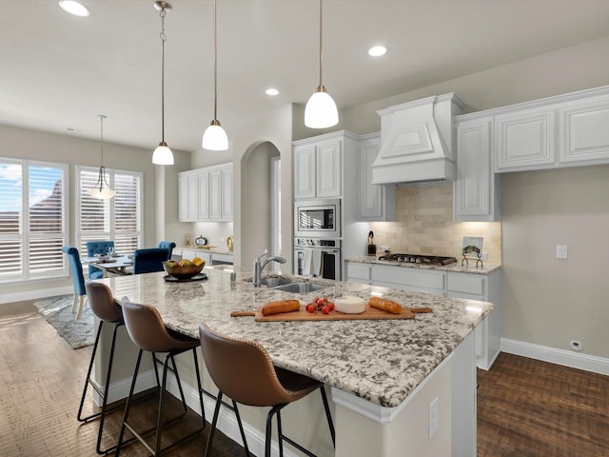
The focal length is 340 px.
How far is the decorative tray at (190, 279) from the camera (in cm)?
258.2
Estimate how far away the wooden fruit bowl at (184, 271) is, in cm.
253.1
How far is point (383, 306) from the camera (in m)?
1.598
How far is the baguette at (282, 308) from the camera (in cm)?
160.4
